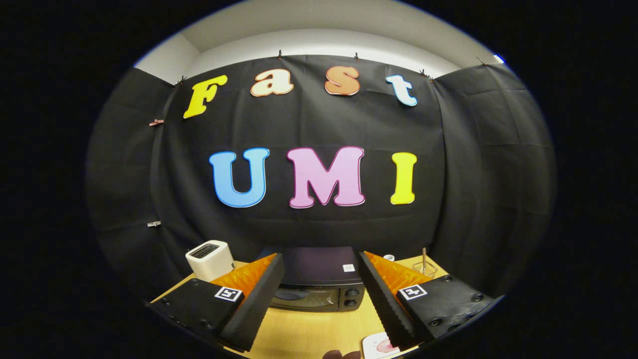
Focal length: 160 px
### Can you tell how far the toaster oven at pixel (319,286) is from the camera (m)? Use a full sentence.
The camera is separated from the toaster oven at pixel (319,286) by 0.327 m.

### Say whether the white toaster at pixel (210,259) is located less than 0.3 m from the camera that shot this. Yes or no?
no

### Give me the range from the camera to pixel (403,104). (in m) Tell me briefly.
From the lens, pixel (403,104) is about 0.774 m away.

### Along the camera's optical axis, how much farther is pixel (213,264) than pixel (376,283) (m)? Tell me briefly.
Depth-wise, pixel (213,264) exceeds pixel (376,283) by 0.373 m.

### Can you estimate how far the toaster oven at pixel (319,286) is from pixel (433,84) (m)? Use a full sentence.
The Euclidean distance from pixel (433,84) to the toaster oven at pixel (319,286) measures 1.528 m.

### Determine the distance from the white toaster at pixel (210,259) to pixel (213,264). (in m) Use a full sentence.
The estimated distance from pixel (213,264) to the white toaster at pixel (210,259) is 0.034 m.

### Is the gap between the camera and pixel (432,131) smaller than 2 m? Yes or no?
yes

